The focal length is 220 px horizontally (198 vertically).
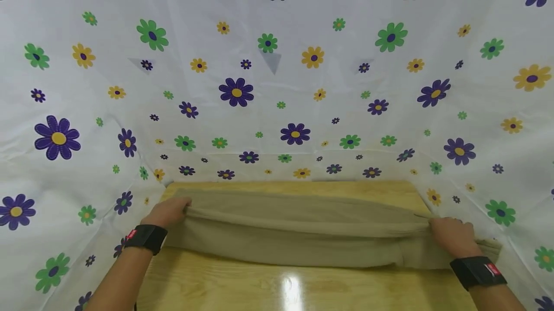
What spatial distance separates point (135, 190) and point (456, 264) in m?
0.857

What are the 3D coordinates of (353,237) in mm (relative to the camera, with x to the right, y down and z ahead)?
(190, 257, 621)

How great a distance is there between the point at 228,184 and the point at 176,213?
1.165 feet

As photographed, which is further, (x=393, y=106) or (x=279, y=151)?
(x=279, y=151)

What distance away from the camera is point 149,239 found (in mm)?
450

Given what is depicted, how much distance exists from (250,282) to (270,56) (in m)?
0.676

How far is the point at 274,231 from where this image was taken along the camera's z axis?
0.634m

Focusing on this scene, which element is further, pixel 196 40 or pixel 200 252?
pixel 200 252

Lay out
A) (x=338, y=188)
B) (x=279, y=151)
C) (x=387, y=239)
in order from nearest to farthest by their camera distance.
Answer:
(x=387, y=239)
(x=279, y=151)
(x=338, y=188)

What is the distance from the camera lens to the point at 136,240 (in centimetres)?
44.5

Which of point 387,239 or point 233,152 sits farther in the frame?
point 233,152

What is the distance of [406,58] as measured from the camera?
0.592 meters

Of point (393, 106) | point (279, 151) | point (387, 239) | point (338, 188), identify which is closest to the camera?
point (387, 239)

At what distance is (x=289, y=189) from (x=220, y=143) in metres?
0.334

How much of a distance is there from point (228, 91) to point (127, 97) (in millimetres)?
305

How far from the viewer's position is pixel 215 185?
0.897 meters

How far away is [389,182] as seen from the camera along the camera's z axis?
91.4 centimetres

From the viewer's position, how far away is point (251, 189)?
876 mm

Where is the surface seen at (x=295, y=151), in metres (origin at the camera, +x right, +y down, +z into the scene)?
(0.034, -0.016, 0.794)

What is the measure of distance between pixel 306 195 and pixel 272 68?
1.716 ft

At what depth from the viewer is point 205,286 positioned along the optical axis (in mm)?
601

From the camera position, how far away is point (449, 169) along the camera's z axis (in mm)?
717

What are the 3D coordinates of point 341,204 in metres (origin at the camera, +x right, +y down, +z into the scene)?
(0.206, 0.203, 0.818)
